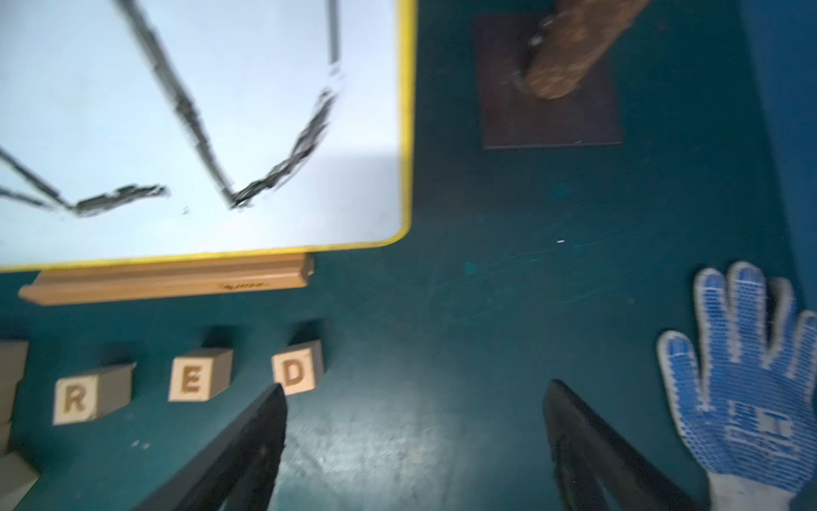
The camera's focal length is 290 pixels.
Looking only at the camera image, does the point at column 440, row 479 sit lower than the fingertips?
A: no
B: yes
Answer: B
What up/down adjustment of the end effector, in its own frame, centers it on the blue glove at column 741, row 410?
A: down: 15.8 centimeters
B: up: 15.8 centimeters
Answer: A
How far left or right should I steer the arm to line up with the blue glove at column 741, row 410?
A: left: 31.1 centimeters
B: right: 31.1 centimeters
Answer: B
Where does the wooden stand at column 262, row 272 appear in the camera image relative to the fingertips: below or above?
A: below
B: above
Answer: B
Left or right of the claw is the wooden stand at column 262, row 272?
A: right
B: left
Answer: B
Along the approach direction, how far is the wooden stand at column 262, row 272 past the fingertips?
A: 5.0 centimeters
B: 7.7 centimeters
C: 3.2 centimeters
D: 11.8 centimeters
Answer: D
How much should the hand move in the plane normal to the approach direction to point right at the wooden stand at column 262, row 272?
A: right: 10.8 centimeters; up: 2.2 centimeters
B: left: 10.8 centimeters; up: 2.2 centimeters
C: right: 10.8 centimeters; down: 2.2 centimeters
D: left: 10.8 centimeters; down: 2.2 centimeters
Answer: D
